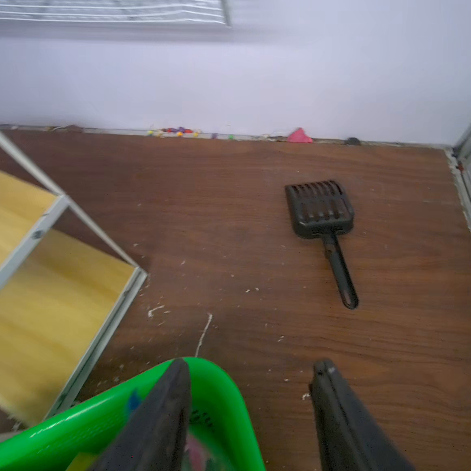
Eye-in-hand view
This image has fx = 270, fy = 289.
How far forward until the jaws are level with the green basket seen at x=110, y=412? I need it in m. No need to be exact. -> About 0.10 metres, forward only.
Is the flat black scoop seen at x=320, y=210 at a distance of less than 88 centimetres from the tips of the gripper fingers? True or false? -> true
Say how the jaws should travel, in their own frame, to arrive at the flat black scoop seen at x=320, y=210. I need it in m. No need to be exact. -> The gripper should go 0.11 metres right, 0.09 metres down and 0.34 metres forward.
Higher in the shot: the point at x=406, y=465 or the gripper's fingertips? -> In the shot, the gripper's fingertips appear higher than the point at x=406, y=465.
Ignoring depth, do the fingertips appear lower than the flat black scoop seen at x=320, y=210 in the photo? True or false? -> True.
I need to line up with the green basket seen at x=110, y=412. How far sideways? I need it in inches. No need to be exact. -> 6 inches left or so.
